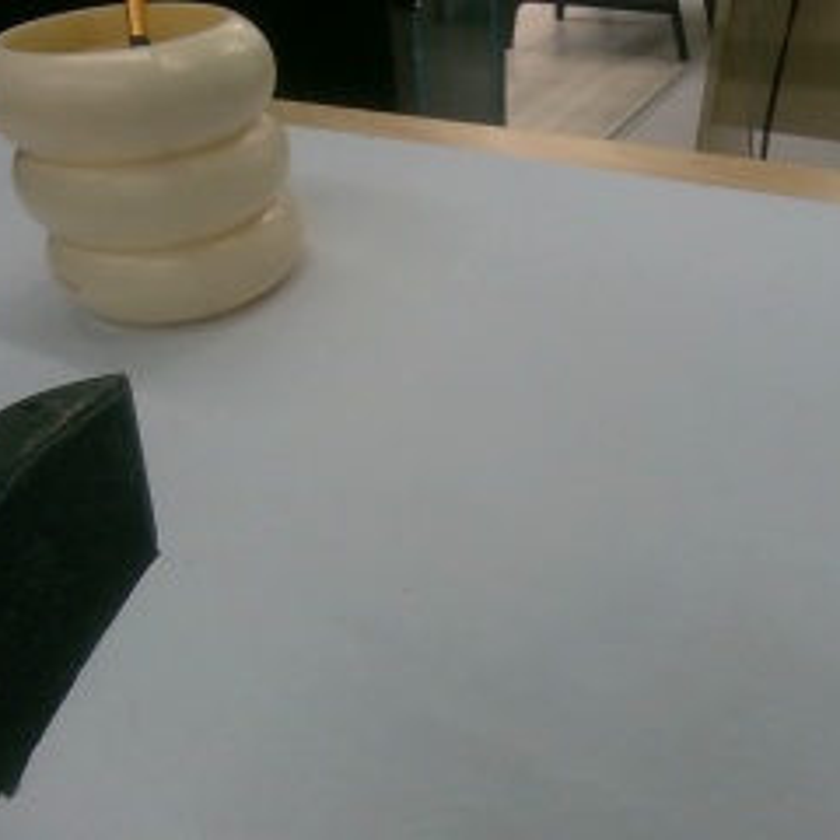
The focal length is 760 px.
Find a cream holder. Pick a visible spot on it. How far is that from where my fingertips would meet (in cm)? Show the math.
Where the fingertips would meet: at (531, 478), depth ≈ 11.2 cm
Cream holder: at (141, 127), depth ≈ 25.0 cm
Ahead = object depth − fingertip depth = 25.0 − 11.2 = 13.8 cm
Right of the fingertips ≈ -11.7 cm
Down from the fingertips ≈ -10.6 cm
Distance = √(ahead² + right² + down²) = √(13.8² + (-11.7)² + (-10.6)²) = 21.0 cm
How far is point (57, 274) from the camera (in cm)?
29.7
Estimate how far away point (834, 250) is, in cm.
33.0
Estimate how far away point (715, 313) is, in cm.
29.2
